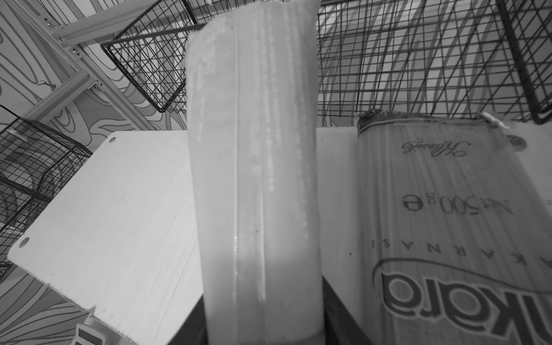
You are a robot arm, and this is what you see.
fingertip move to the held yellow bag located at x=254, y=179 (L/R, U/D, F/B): Left 3 mm, up 57 mm, back 7 mm.
